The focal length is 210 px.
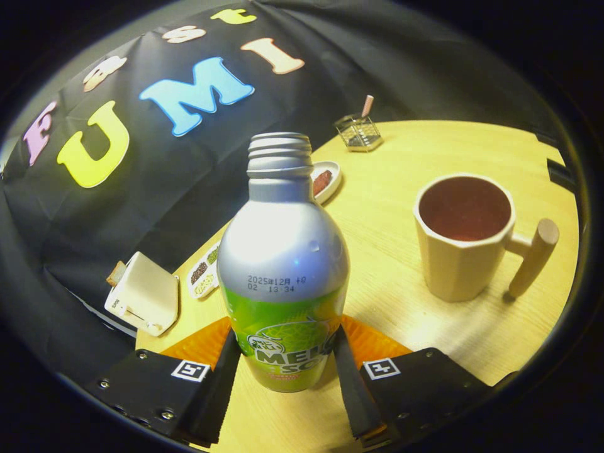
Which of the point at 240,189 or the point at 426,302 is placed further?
the point at 240,189

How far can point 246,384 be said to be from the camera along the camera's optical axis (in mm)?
175

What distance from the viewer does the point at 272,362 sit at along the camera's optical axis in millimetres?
93

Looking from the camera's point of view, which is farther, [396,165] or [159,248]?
[159,248]

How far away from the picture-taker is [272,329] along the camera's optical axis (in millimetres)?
82

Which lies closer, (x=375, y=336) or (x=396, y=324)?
(x=375, y=336)

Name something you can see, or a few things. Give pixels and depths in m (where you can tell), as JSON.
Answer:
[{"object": "orange coaster", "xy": [199, 345], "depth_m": 0.086}, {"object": "cream cup", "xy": [464, 245]}, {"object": "wire basket", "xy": [358, 132]}, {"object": "wooden table", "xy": [413, 157], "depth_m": 0.395}, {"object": "white box", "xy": [144, 301], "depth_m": 0.301}, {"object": "small white dish", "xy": [326, 180]}]

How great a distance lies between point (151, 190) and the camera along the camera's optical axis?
0.53 m

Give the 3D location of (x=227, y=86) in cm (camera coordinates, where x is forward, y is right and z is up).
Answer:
(54.2, -25.5, 58.9)

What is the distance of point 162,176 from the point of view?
21.27 inches

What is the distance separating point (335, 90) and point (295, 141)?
0.95 m

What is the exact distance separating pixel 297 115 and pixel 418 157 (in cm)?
52.6

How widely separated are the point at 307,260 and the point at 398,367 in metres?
0.07

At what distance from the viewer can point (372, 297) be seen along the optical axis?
226mm

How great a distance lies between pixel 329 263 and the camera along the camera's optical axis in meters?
0.08

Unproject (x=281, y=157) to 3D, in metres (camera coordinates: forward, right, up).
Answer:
(0.080, -0.008, 0.032)

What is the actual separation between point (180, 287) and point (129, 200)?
377 millimetres

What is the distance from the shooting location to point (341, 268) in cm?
8.7
